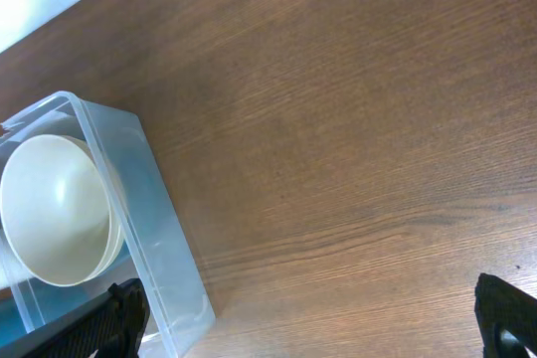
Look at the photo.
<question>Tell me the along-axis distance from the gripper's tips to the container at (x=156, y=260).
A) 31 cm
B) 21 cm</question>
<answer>B)</answer>
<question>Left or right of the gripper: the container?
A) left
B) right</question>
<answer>A)</answer>
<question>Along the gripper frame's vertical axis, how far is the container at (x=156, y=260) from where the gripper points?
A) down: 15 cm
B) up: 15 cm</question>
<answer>A)</answer>
